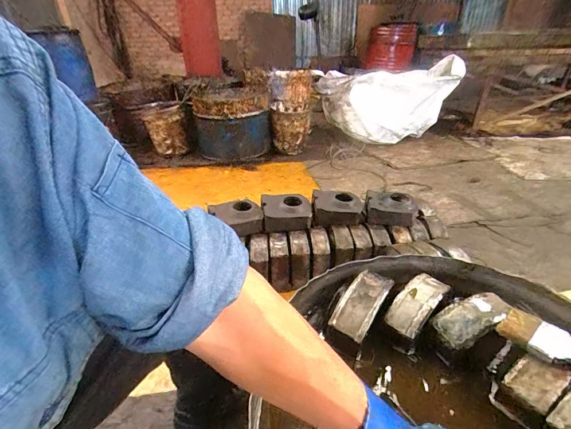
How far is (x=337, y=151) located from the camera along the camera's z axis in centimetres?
237.0

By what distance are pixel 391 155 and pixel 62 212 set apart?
2738 mm

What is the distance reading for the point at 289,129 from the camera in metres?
2.51

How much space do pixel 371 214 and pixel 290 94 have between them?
175.8cm

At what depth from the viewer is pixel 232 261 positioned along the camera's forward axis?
0.29 metres

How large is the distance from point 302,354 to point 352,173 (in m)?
2.06

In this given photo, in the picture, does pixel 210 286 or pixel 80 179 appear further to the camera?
pixel 210 286

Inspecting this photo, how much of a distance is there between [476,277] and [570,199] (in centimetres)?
170.6

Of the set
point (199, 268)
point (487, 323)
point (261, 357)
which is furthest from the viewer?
point (487, 323)

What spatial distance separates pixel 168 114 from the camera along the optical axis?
8.357 ft

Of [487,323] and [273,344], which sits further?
[487,323]

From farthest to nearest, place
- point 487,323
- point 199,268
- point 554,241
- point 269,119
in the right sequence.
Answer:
point 269,119, point 554,241, point 487,323, point 199,268

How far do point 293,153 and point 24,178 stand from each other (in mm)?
2436

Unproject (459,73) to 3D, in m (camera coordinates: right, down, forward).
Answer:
(1.229, -0.998, 2.313)

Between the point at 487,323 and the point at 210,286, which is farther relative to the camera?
the point at 487,323

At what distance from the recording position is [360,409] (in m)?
0.31

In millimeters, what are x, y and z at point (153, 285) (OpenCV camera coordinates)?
(-100, 54, 248)

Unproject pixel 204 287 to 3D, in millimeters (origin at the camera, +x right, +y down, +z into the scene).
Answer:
(-63, 57, 257)

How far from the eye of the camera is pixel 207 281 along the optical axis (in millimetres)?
260

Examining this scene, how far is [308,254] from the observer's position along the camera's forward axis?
114.9 cm

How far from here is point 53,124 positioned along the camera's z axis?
213 millimetres

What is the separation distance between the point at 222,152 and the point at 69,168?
7.648 feet

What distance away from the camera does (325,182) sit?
2188 millimetres
